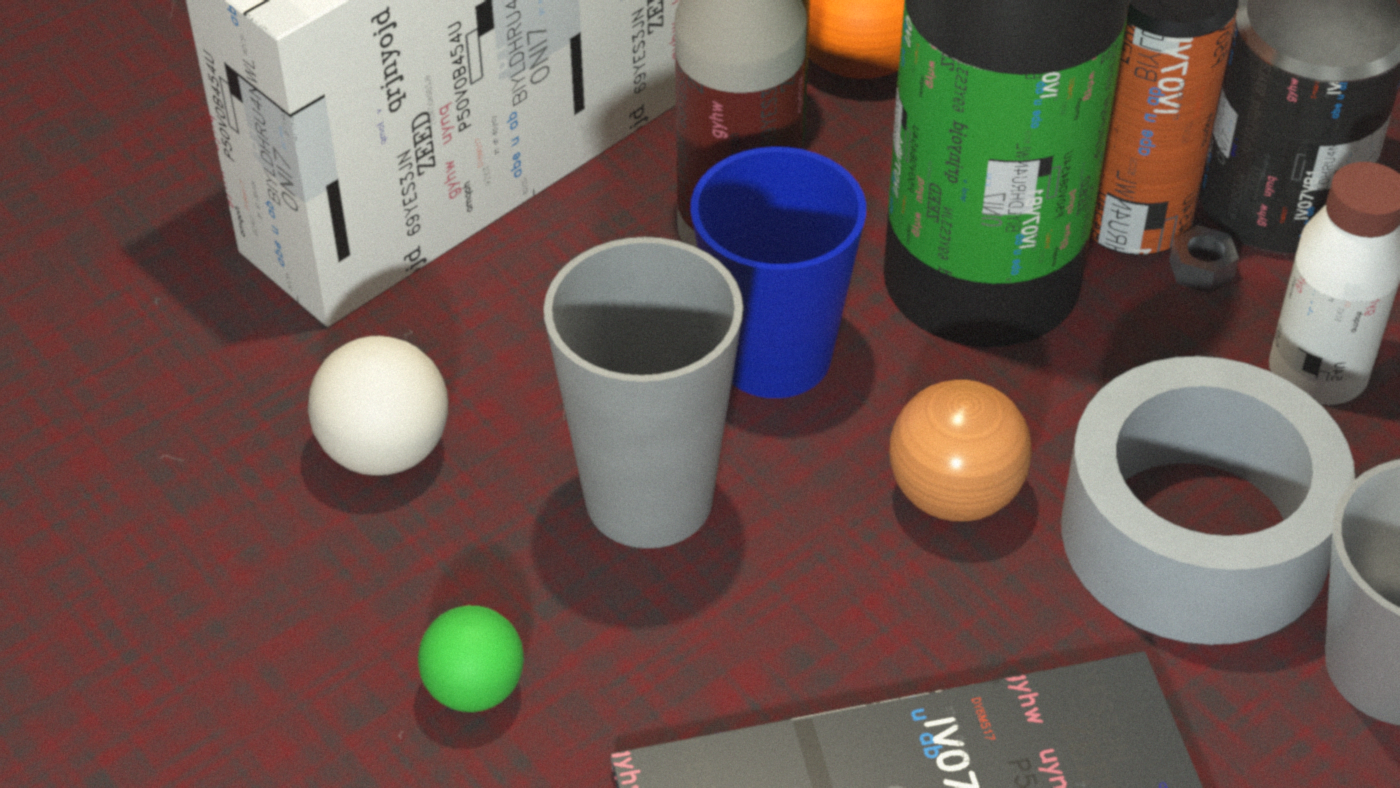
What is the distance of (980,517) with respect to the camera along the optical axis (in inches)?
37.41

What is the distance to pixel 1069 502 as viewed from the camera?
0.945 metres

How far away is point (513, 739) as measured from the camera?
2.954 ft

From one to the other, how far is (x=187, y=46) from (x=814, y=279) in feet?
1.271

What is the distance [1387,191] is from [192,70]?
1.852ft

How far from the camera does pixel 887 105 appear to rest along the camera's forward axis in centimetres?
113.6

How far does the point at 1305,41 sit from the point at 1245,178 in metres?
0.072

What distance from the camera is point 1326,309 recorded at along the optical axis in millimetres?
970

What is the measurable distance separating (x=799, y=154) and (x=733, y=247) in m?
0.052

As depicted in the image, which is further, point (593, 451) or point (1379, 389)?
point (1379, 389)

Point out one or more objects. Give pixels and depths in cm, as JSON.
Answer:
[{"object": "bottle", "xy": [1341, 286], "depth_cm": 95.8}, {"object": "ball", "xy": [470, 658], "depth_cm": 88.1}]

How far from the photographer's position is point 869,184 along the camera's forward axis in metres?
1.100

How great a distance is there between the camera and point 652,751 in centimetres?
88.4

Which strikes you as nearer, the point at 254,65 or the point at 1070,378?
the point at 254,65

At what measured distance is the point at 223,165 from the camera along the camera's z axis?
103.0 centimetres

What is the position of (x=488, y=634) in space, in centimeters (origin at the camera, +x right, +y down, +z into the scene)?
(-7.9, 8.9, 88.6)

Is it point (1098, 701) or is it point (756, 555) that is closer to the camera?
point (1098, 701)

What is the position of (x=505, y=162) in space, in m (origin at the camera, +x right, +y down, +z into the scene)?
(-0.087, -0.104, 1.065)
